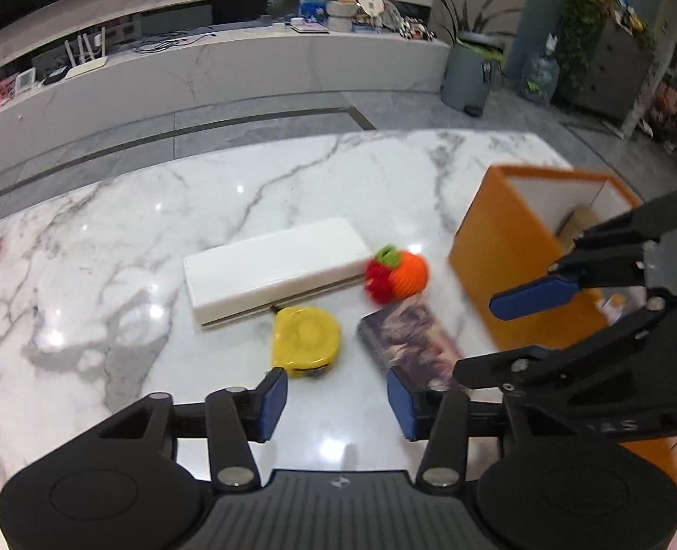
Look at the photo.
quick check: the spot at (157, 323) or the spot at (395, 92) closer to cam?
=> The spot at (157, 323).
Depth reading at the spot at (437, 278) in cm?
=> 33 cm.
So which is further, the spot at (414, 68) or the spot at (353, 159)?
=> The spot at (414, 68).
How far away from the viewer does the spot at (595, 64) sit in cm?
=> 179 cm.
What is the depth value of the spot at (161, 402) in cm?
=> 8 cm.
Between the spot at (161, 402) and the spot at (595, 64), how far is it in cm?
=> 318 cm.
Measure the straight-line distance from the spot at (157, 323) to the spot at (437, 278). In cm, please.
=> 26 cm.
